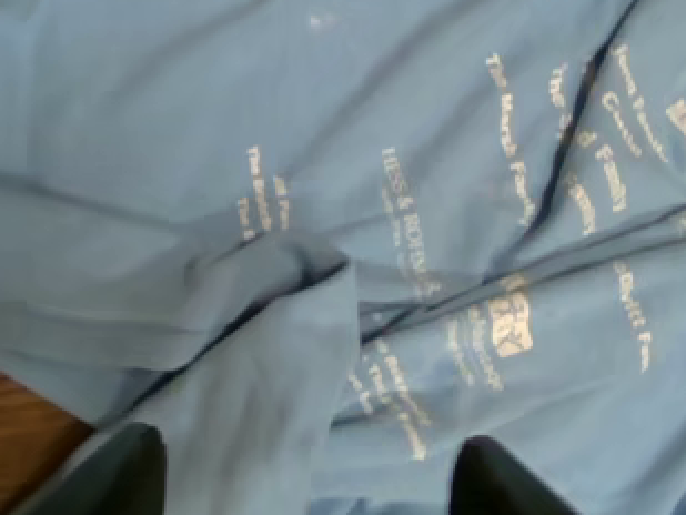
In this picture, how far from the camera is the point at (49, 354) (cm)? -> about 28.5 centimeters
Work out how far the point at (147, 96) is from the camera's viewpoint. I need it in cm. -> about 28.9 centimeters
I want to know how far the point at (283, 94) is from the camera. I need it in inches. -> about 12.0 inches
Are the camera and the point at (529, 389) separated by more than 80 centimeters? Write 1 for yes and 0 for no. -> 0
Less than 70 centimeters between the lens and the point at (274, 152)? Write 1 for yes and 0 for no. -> 1
